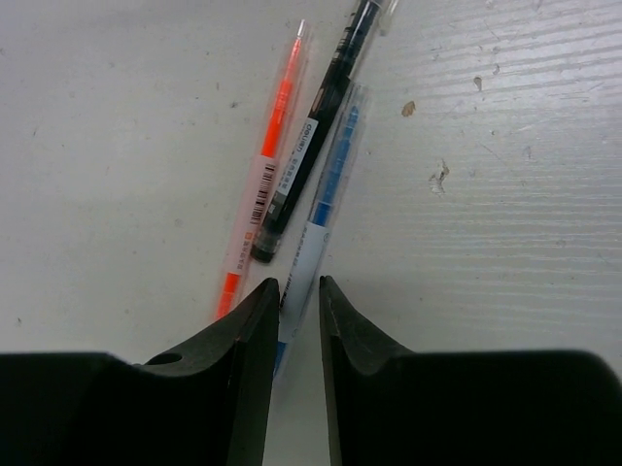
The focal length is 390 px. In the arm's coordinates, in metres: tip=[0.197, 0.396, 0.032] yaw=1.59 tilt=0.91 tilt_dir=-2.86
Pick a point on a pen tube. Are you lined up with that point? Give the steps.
Pen tube: at (264, 164)
Spot straight below the gripper: (303, 283)
Offset right in the picture ≈ -0.012 m
Offset up in the picture ≈ 0.047 m
Picture right, in the arm's axes = (cos(yaw), sin(yaw)) = (cos(1.59), sin(1.59)) = (-0.019, 1.000)
Picture up, in the arm's axes = (-sin(yaw), cos(yaw)) = (-1.000, -0.019)
Move = offset right × picture right + offset up × picture up = -0.012 × (-0.019, 1.000) + 0.047 × (-1.000, -0.019) = (-0.047, -0.013) m
New position = tip + move = (0.197, 0.396) + (-0.047, -0.013) = (0.150, 0.383) m
Length of the move = √((-0.047)² + (-0.013)²) = 0.049 m
Lined up (within 0.02 m)? 0.049 ≥ 0.02, so no
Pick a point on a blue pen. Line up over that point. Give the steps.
Blue pen: at (342, 152)
Spot straight below the gripper: (303, 283)
Offset right in the picture ≈ 0.018 m
Offset up in the picture ≈ 0.050 m
Picture right, in the arm's axes = (cos(yaw), sin(yaw)) = (cos(1.59), sin(1.59)) = (-0.019, 1.000)
Picture up, in the arm's axes = (-sin(yaw), cos(yaw)) = (-1.000, -0.019)
Move = offset right × picture right + offset up × picture up = 0.018 × (-0.019, 1.000) + 0.050 × (-1.000, -0.019) = (-0.050, 0.017) m
New position = tip + move = (0.197, 0.396) + (-0.050, 0.017) = (0.147, 0.413) m
Length of the move = √((-0.050)² + 0.017²) = 0.053 m
Lined up to begin with (within 0.02 m)? 0.053 ≥ 0.02, so no
